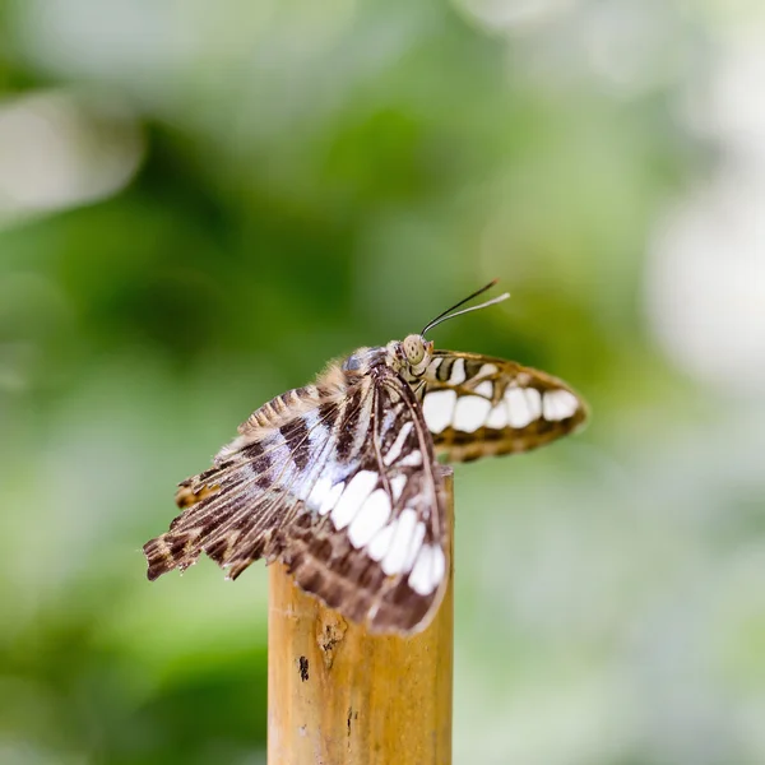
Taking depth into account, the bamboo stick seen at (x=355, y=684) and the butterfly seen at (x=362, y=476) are 3 cm apart.
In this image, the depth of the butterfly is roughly 19 cm.
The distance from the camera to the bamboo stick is 17 cm.
